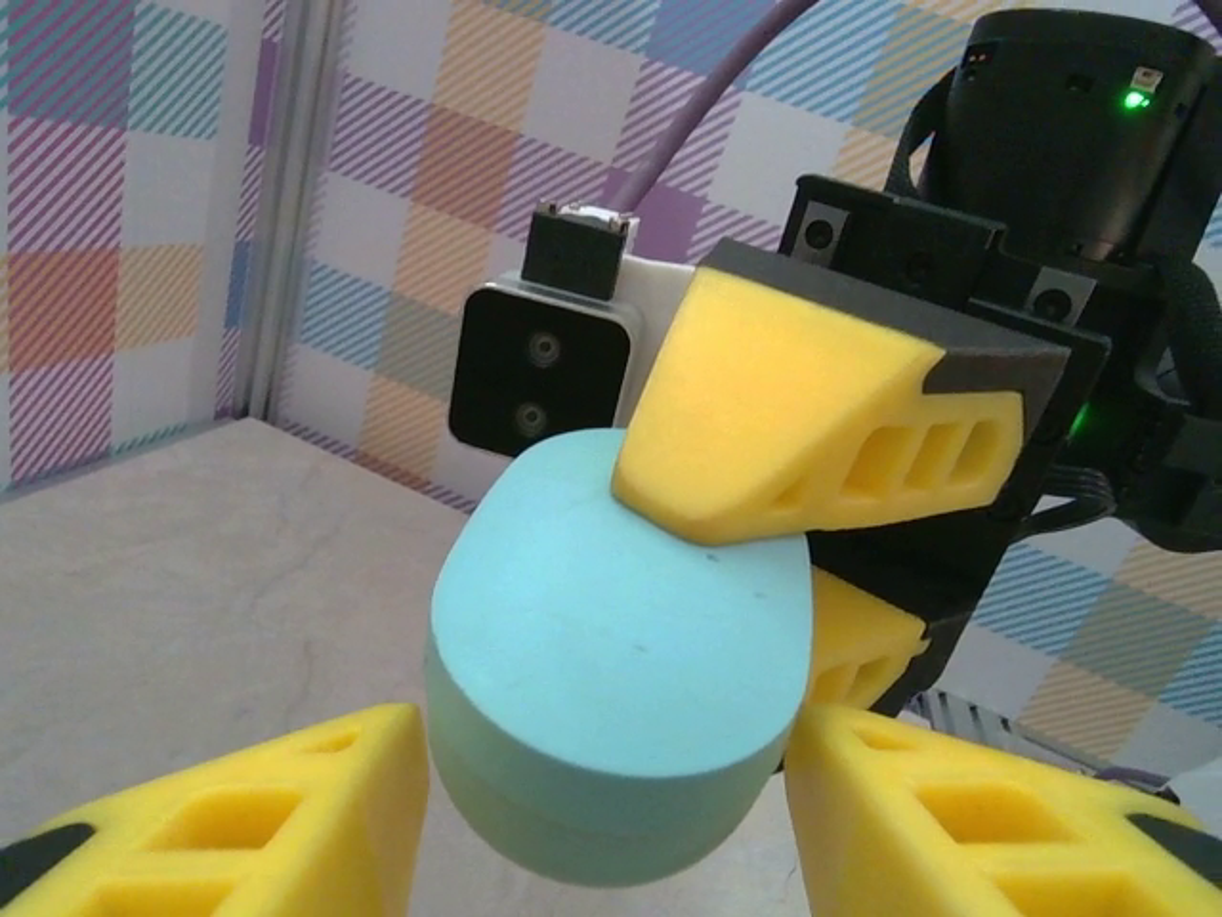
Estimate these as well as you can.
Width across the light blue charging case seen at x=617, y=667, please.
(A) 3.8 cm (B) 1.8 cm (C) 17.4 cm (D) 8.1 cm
A
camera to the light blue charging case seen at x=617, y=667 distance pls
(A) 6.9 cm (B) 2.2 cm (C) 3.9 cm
A
